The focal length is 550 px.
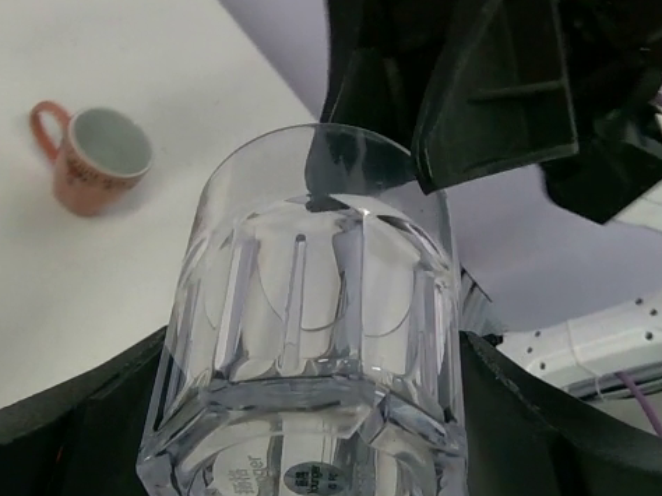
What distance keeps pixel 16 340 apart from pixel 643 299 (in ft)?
1.753

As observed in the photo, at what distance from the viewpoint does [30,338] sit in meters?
0.427

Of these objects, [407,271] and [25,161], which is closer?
[407,271]

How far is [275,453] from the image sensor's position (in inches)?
3.65

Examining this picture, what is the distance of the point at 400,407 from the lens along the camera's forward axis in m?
0.093

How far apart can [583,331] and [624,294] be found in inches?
13.02

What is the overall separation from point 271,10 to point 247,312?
0.794m

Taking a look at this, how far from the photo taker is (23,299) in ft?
1.432

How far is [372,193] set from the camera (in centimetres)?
12.6

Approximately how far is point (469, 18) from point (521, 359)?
0.451 m

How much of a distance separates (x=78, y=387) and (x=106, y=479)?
0.67 inches

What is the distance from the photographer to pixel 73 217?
49.6 centimetres

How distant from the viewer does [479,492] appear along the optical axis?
0.117 meters

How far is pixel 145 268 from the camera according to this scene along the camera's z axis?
0.521 m

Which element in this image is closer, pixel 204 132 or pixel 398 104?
pixel 398 104

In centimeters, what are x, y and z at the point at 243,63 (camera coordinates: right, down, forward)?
(-11.8, -25.1, 75.9)

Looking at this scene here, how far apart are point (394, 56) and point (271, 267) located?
13.4 centimetres

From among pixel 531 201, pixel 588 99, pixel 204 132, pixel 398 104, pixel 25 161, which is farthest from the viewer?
pixel 531 201

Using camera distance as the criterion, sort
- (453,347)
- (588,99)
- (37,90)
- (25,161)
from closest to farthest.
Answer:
1. (453,347)
2. (588,99)
3. (25,161)
4. (37,90)

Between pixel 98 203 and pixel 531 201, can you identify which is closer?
pixel 98 203

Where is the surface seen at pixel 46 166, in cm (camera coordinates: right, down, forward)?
(-25.7, -7.3, 50.2)

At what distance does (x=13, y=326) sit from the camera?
1.388 ft

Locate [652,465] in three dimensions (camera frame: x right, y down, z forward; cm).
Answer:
(3.7, 2.5, 6.0)
